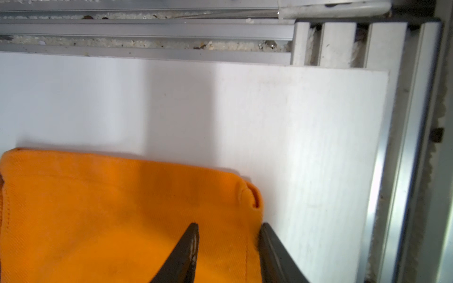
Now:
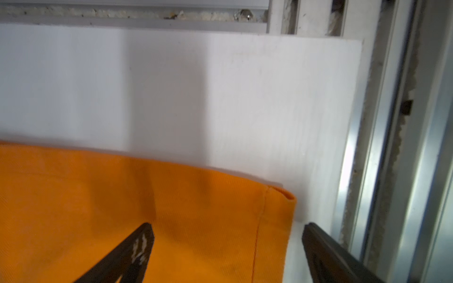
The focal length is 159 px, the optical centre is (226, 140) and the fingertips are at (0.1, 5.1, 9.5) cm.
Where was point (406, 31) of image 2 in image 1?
[433, 59]
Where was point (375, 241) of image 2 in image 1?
[406, 274]
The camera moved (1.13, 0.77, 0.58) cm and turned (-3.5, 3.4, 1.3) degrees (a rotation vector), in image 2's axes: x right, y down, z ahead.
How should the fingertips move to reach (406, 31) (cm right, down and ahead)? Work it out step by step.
Same point in image 1: (433, 59)
Lens distortion: small
Corrected for the turn = (433, 59) rotated by (3.5, -3.4, -1.3) degrees = (414, 48)
Disparity in y = 48 - 31 = 17 px
Pixels from centre = 48 - 140 = -92 px
Depth = (focal length · move down - pixels from centre · move ahead) / disparity = (159 · 0.77 - (-92) · 0.58) / 17 = (122.43 - (-53.36)) / 17 = 175.79 / 17 = 10.3 cm
Right of the camera ≈ 11.7 cm
Down from the camera ≈ -6.6 cm
Offset = (right, down, depth) - fingertips = (11.7, -6.6, 10.3) - (0.1, 5.1, 9.5) = (11.6, -11.7, 0.8) cm
If I closed now, would that point be between the fingertips? no
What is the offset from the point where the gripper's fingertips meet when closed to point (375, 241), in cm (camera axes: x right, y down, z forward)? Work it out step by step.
Same point in image 1: (406, 274)
Lens distortion: small
Corrected for the turn = (406, 274) rotated by (3.5, -3.4, -1.3) degrees = (381, 247)
Disparity in x = 381 - 375 = 6 px, too small to triangulate
Depth by eye ≈ 11.9 cm
Right of the camera ≈ 11.1 cm
Down from the camera ≈ 7.1 cm
Offset = (right, down, depth) - fingertips = (11.1, 7.1, 11.9) - (0.1, 5.1, 9.5) = (11.0, 2.0, 2.4) cm
If I closed now, would that point be between the fingertips? no
